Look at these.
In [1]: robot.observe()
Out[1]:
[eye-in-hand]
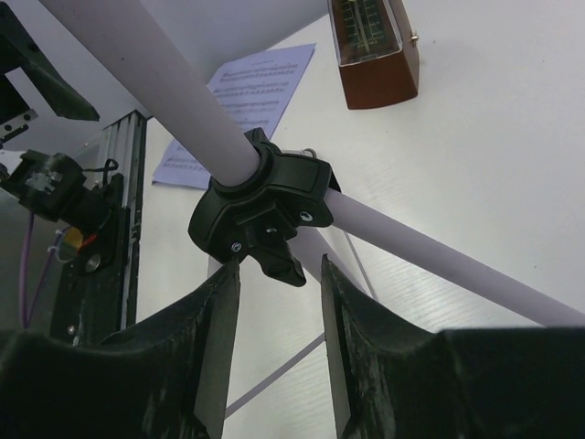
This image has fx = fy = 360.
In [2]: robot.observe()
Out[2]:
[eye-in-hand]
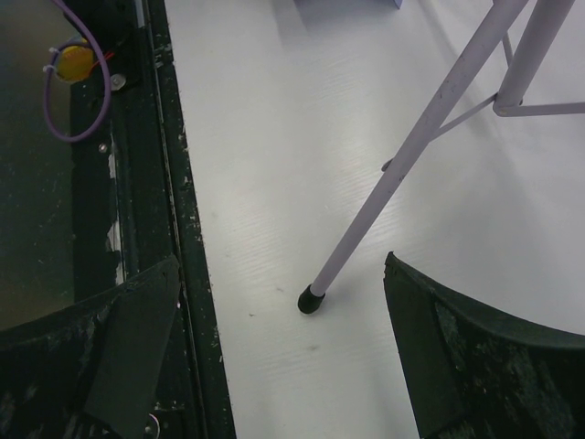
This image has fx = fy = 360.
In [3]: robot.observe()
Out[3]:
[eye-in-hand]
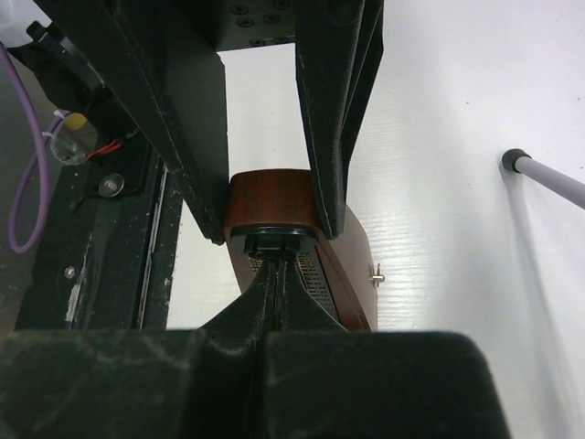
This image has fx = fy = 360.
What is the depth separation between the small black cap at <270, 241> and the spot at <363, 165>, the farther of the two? Approx. 23 cm
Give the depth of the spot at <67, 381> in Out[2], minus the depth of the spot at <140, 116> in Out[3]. -3 cm
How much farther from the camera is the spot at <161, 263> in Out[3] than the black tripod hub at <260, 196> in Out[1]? 23 cm
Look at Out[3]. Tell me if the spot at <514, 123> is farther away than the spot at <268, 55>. No
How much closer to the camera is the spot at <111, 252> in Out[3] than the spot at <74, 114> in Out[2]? 12 cm
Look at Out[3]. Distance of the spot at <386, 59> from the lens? Approx. 41 cm
